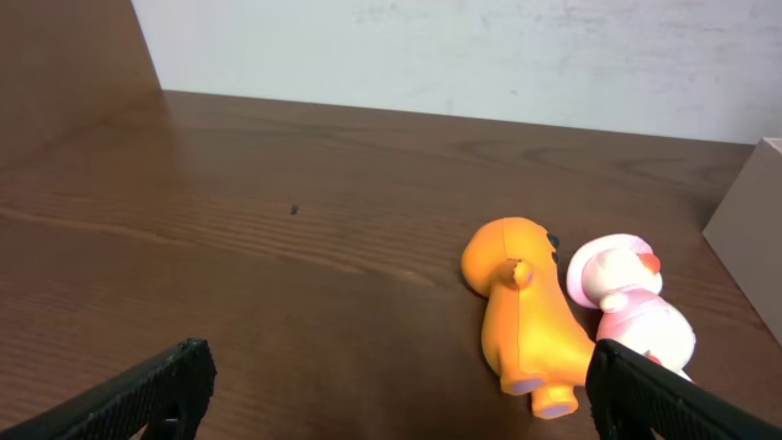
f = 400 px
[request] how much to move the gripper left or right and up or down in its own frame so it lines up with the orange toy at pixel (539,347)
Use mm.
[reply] 82 millimetres right / 90 millimetres down
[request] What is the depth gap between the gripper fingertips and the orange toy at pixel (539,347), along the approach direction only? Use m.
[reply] 0.098 metres
